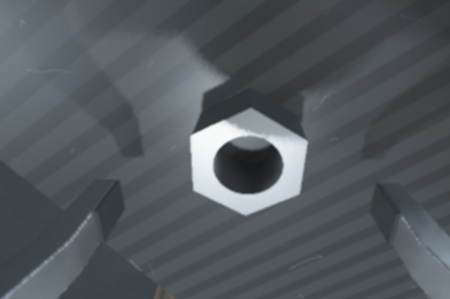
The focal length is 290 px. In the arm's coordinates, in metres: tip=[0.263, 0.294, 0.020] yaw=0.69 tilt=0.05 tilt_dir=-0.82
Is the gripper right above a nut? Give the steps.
Nut: pixel (248, 177)
Going straight down, the gripper lands at: (248, 160)
Gap right in the picture ≈ 0.001 m
Gap up in the picture ≈ -0.001 m
Picture right, in the arm's axes = (cos(yaw), sin(yaw)) = (cos(0.69), sin(0.69)) = (0.771, 0.637)
Picture up, in the arm's axes = (-sin(yaw), cos(yaw)) = (-0.637, 0.771)
Move = gap right · picture right + gap up · picture up = 0.001 · (0.771, 0.637) + (-0.001) · (-0.637, 0.771) = (0.001, 0.000) m
Target = tip + move = (0.263, 0.294) + (0.001, 0.000) = (0.264, 0.294) m
Distance to move = √(0.001² + 0.000²) = 0.001 m
Lined up (within 0.02 m)? 0.001 < 0.02, so yes
